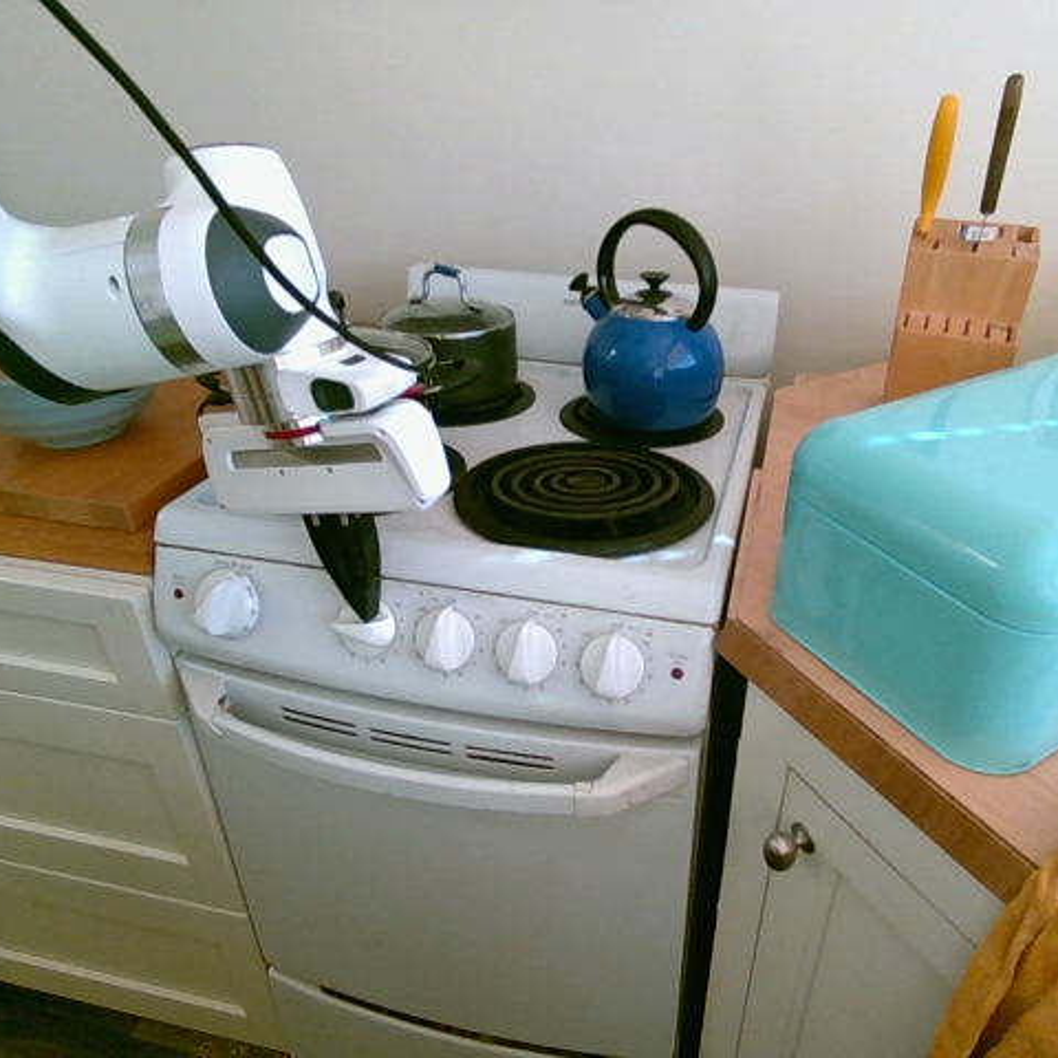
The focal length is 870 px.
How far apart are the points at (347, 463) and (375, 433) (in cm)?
4.4
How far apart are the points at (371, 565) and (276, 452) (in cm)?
11.0
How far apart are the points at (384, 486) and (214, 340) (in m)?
0.160
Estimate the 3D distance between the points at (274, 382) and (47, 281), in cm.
14.1
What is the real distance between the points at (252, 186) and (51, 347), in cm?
15.2
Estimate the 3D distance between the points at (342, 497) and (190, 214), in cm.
21.9
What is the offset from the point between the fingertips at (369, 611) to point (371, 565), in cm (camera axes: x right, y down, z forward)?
0.7, -3.8, -1.9
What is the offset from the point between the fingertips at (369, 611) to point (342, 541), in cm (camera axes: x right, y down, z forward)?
-1.0, -5.7, -3.7
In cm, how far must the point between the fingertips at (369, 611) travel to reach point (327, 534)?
7.5
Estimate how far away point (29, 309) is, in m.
0.473
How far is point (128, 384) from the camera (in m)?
0.517
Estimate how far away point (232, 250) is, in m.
0.473
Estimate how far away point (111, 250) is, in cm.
47.3
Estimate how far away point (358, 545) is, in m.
0.658
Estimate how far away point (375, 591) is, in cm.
68.9
